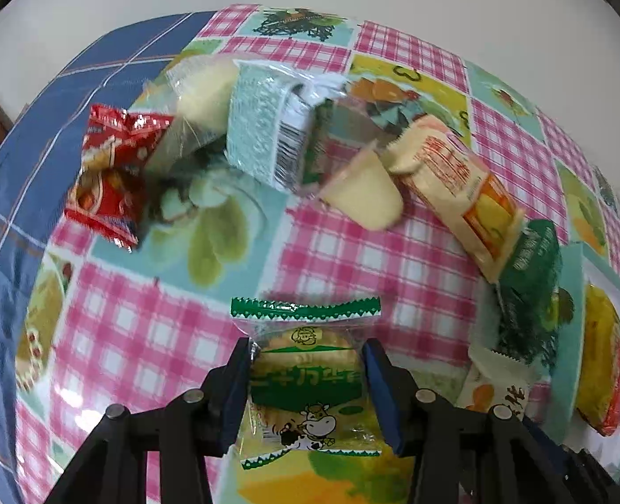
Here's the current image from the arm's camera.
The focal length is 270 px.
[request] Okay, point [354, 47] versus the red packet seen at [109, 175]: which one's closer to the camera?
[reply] the red packet seen at [109, 175]
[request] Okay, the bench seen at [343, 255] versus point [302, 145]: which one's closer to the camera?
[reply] point [302, 145]
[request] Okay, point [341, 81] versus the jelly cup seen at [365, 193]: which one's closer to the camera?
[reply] point [341, 81]
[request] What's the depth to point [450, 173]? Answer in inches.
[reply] 5.3 inches
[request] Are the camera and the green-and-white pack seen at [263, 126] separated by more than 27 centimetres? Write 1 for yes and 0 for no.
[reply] 0
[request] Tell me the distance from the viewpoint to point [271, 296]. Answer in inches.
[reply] 5.3 inches
